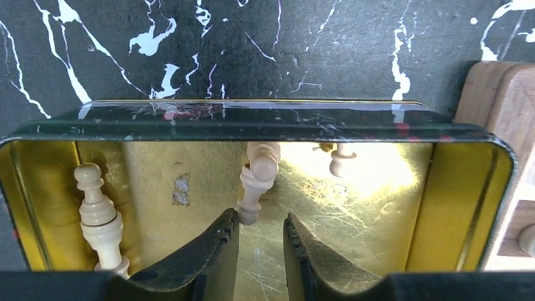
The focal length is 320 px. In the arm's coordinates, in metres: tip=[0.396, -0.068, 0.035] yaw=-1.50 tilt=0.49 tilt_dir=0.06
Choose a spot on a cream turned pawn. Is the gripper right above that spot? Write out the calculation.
Cream turned pawn: at (102, 221)
Spot straight below the gripper: (259, 218)
Offset right in the picture: about -0.073 m
Offset up in the picture: about -0.001 m
Picture right, in the arm's axes = (cos(yaw), sin(yaw)) = (cos(-1.50), sin(-1.50)) = (0.071, -0.997)
Picture up, in the arm's axes = (-sin(yaw), cos(yaw)) = (0.997, 0.071)
Move = offset right * picture right + offset up * picture up = -0.073 * (0.071, -0.997) + (-0.001) * (0.997, 0.071) = (-0.006, 0.073) m
Target = tip + move = (0.396, -0.068) + (-0.006, 0.073) = (0.390, 0.005) m
Distance to move = sqrt((-0.006)^2 + 0.073^2) = 0.073 m
Lined up (within 0.02 m)? 0.073 >= 0.02, so no
